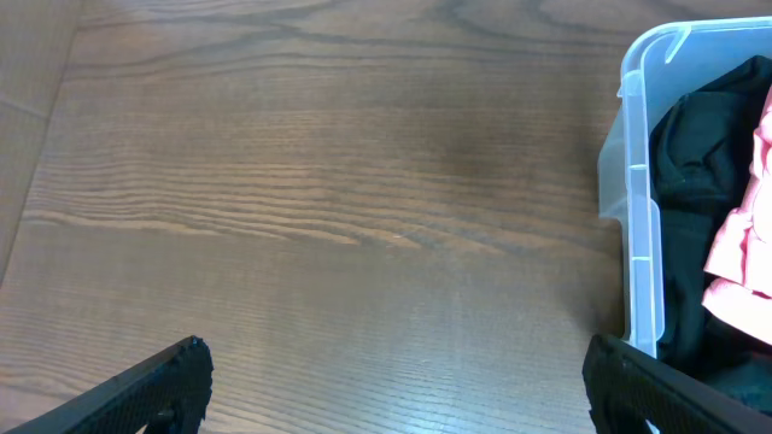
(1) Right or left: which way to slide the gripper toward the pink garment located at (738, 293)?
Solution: Right
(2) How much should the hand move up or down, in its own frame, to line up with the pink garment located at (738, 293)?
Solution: Down by 6.7cm
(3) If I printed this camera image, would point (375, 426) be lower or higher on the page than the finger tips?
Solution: Lower
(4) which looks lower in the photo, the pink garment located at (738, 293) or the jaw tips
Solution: The jaw tips
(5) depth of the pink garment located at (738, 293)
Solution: 22.7cm
